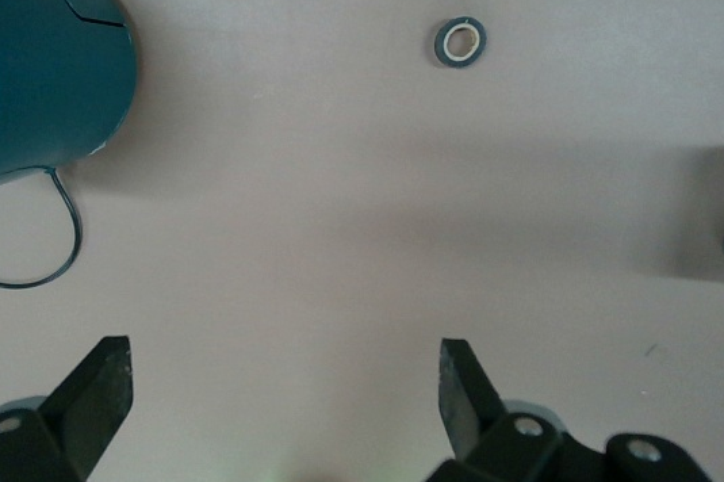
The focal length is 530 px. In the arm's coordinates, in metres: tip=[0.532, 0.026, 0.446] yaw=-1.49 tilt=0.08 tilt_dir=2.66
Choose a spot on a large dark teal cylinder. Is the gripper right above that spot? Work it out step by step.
Large dark teal cylinder: at (3, 62)
Going straight down, the gripper lands at: (325, 169)
Gap right in the picture ≈ -0.221 m
Gap up in the picture ≈ 0.113 m
Picture right, in the arm's axes = (cos(yaw), sin(yaw)) = (cos(-1.49), sin(-1.49)) = (0.081, -0.997)
Picture up, in the arm's axes = (-sin(yaw), cos(yaw)) = (0.997, 0.081)
Move = gap right × picture right + gap up × picture up = -0.221 × (0.081, -0.997) + 0.113 × (0.997, 0.081) = (0.095, 0.229) m
New position = tip + move = (0.532, 0.026) + (0.095, 0.229) = (0.627, 0.255) m
Distance to move = √(0.095² + 0.229²) = 0.248 m
Lined up (within 0.02 m)? 0.248 ≥ 0.02, so no
